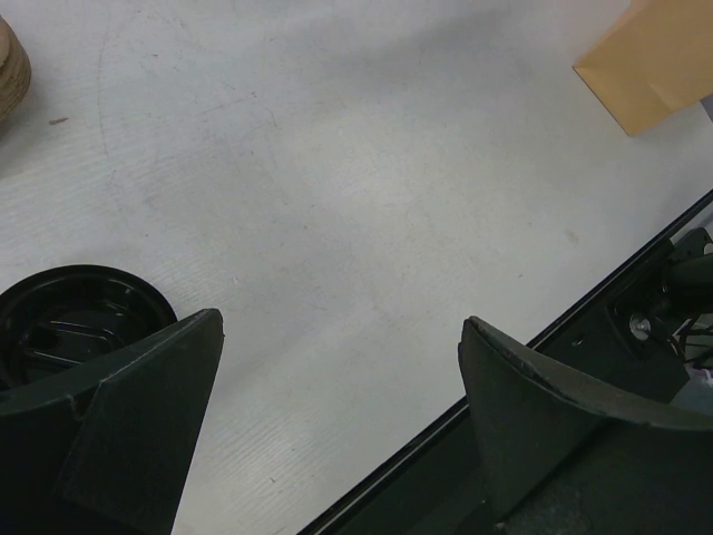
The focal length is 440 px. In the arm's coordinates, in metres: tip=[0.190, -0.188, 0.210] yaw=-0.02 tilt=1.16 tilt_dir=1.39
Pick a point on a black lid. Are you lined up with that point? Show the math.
Black lid: pixel (70, 314)
Where the gripper would land if it went straight down: (257, 354)
Offset right in the picture ≈ -0.112 m
Offset up in the picture ≈ 0.014 m
Picture right, in the arm's axes = (cos(yaw), sin(yaw)) = (cos(-0.02), sin(-0.02)) = (1.000, -0.020)
Picture up, in the arm's axes = (-sin(yaw), cos(yaw)) = (0.020, 1.000)
Move = offset right × picture right + offset up × picture up = -0.112 × (1.000, -0.020) + 0.014 × (0.020, 1.000) = (-0.112, 0.016) m
Target = tip + move = (0.190, -0.188) + (-0.112, 0.016) = (0.078, -0.172) m
Distance to move = √((-0.112)² + 0.016²) = 0.113 m
Lined up (within 0.02 m)? 0.113 ≥ 0.02, so no
